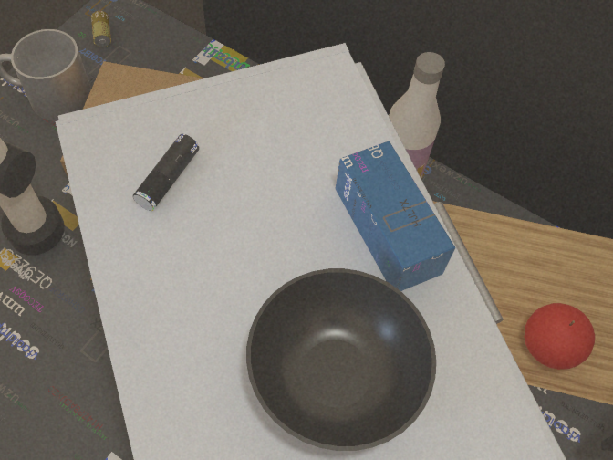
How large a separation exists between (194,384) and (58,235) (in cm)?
44.7

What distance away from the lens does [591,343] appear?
2.631 feet

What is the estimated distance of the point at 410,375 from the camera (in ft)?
1.66

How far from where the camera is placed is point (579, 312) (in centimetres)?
81.3

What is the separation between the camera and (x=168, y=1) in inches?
87.94

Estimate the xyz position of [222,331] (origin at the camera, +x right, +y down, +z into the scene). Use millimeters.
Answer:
(-64, 77, 537)

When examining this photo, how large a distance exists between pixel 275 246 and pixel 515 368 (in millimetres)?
207

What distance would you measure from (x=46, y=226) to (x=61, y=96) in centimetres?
19.5

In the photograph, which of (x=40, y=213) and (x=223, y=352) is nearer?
(x=223, y=352)

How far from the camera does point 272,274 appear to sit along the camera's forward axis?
563 millimetres

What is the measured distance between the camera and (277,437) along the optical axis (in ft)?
1.65

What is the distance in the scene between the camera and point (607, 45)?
96.7 cm

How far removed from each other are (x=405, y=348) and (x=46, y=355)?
1.606 ft

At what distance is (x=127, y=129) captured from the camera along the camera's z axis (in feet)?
2.05

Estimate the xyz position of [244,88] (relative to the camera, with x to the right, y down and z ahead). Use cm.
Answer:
(-5.8, -13.0, 65.2)
